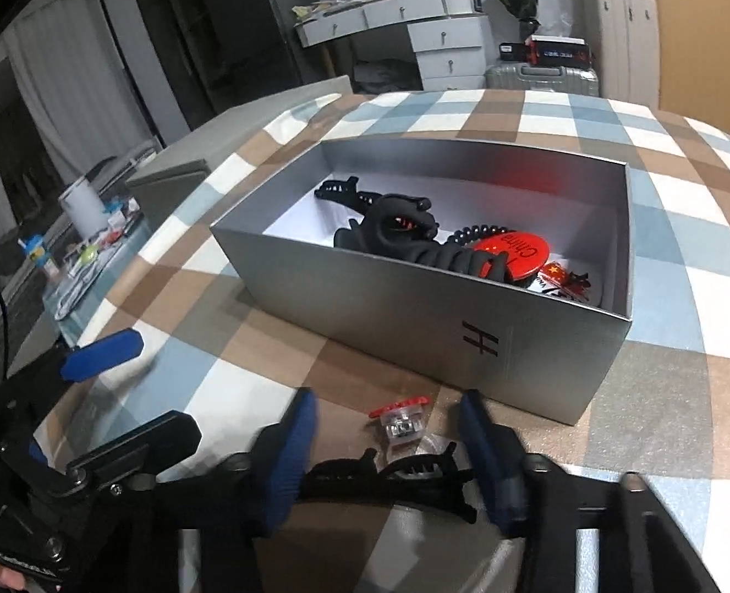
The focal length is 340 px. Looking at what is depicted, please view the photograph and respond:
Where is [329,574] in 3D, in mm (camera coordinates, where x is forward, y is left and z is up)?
(92, 15, -100)

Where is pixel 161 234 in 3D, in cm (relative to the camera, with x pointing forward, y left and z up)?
(33.4, 23.4, 7.2)

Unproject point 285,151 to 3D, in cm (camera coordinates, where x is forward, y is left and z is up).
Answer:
(42.3, 11.0, 19.6)

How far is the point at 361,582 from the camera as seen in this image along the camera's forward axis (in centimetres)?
8.8

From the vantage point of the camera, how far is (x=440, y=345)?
0.116 meters

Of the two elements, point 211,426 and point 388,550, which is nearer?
point 388,550

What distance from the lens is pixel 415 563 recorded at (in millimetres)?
89

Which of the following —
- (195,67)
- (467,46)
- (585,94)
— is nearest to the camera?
(585,94)

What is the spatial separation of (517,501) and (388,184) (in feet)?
0.593

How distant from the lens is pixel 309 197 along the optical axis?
0.696 ft

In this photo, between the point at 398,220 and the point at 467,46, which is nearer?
the point at 398,220

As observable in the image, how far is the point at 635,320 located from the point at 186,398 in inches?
9.52

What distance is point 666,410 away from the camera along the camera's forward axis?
91mm

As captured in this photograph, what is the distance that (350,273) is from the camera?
116mm

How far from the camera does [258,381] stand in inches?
6.50

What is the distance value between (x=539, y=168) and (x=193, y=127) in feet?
9.847

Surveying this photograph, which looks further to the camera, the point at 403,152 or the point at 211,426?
the point at 403,152

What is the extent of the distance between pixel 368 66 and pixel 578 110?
1.754m

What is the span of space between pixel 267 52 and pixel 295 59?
199mm

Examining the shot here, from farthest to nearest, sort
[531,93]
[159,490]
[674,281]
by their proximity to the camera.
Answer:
1. [531,93]
2. [674,281]
3. [159,490]

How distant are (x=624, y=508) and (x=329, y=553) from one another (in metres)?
0.100

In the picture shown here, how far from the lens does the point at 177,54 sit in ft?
5.869

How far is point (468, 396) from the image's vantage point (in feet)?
0.362
